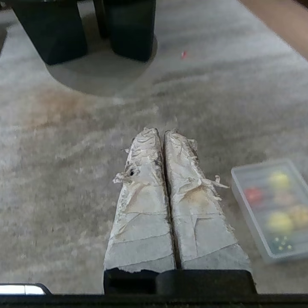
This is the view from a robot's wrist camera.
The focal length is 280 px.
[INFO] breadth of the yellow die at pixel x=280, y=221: 6 cm
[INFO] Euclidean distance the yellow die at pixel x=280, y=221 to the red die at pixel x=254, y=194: 10 cm
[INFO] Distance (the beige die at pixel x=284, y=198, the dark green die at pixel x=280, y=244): 13 cm
